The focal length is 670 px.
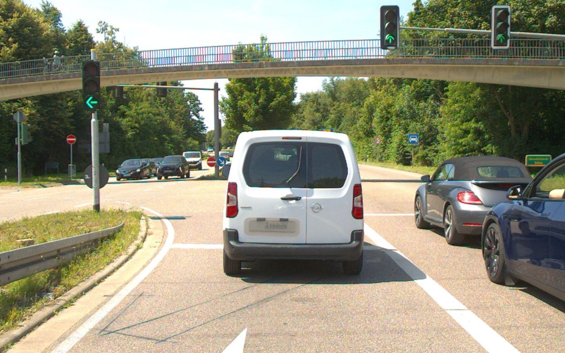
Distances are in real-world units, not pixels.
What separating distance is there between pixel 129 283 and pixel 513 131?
121 ft

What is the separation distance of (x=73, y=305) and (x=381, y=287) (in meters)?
3.41

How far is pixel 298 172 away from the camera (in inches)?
313

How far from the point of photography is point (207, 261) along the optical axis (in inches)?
378

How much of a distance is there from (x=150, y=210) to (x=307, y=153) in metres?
11.1

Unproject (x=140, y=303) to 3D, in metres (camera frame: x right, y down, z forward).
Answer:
(-1.46, 1.24, 7.03)

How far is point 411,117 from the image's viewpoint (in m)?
59.8

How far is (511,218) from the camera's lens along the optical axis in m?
7.56

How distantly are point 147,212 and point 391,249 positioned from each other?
892 cm

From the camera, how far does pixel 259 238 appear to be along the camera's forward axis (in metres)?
7.97

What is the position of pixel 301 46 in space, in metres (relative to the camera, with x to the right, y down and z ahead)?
(1.02, -6.77, 36.40)

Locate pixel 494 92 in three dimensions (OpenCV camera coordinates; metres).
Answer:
(13.05, -4.90, 40.68)

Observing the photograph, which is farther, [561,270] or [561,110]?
[561,110]

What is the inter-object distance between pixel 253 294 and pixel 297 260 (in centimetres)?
62

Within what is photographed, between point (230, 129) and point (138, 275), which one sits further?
point (230, 129)

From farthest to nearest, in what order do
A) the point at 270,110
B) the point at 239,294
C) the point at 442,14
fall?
the point at 270,110, the point at 442,14, the point at 239,294

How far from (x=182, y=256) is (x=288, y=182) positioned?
290cm

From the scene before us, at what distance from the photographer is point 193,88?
42.1 meters

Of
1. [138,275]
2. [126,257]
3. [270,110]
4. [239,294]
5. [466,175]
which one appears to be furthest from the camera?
[270,110]

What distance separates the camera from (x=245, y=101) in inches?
1830

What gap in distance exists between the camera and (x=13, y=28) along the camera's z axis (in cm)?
5831

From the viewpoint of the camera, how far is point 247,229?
7.99 m

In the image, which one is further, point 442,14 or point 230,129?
point 230,129
